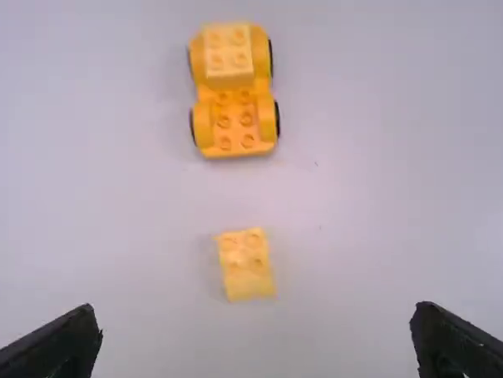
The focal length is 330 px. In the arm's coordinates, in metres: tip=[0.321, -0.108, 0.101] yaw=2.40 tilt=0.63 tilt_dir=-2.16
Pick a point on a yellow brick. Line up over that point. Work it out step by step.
Yellow brick: pixel (246, 265)
Going straight down, the gripper lands at: (277, 285)
Gap right in the image ≈ -0.020 m
Gap up in the image ≈ 0.013 m
Image right, in the arm's axes = (cos(yaw), sin(yaw)) = (cos(2.40), sin(2.40)) = (-0.737, 0.675)
Image up, in the arm's axes = (-sin(yaw), cos(yaw)) = (-0.675, -0.737)
Move = gap right × image right + gap up × image up = -0.020 × (-0.737, 0.675) + 0.013 × (-0.675, -0.737) = (0.006, -0.023) m
Target = tip + move = (0.321, -0.108) + (0.006, -0.023) = (0.327, -0.131) m
Distance to move = √(0.006² + (-0.023)²) = 0.024 m
Lined up already (within 0.02 m)? 0.024 ≥ 0.02, so no
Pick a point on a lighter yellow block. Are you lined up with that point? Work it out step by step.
Lighter yellow block: pixel (229, 52)
Going straight down, the gripper lands at: (277, 285)
Gap right in the image ≈ -0.027 m
Gap up in the image ≈ 0.153 m
Image right, in the arm's axes = (cos(yaw), sin(yaw)) = (cos(2.40), sin(2.40)) = (-0.737, 0.675)
Image up, in the arm's axes = (-sin(yaw), cos(yaw)) = (-0.675, -0.737)
Move = gap right × image right + gap up × image up = -0.027 × (-0.737, 0.675) + 0.153 × (-0.675, -0.737) = (-0.083, -0.131) m
Target = tip + move = (0.321, -0.108) + (-0.083, -0.131) = (0.238, -0.239) m
Distance to move = √((-0.083)² + (-0.131)²) = 0.155 m
Lined up (within 0.02 m)? 0.155 ≥ 0.02, so no
